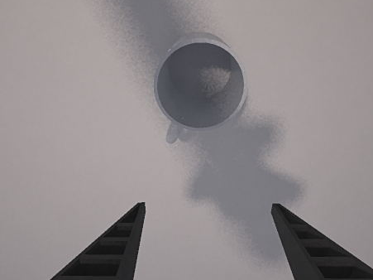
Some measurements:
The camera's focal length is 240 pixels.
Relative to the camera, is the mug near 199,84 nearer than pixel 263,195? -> Yes
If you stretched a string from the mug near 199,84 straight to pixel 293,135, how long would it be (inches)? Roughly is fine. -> 5 inches
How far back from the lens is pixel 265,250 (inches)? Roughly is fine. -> 16 inches
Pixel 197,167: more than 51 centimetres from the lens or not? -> No
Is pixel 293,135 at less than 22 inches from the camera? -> Yes
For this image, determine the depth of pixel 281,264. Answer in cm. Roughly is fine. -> 43 centimetres
